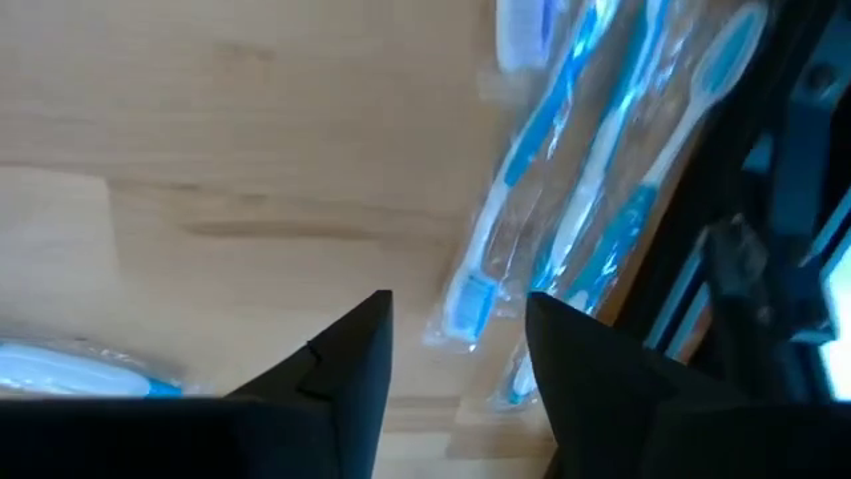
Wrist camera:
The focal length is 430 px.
Query: How far is the blue toothbrush seen at column 471, row 293 in front of your fingers, counting only the gripper's forward direction? A rough figure will do. Don't use digits.
Result: seven centimetres
Query: With a tolerance of 2 centimetres, is the gripper pointed at the blue toothbrush seen at column 471, row 293?
Result: no
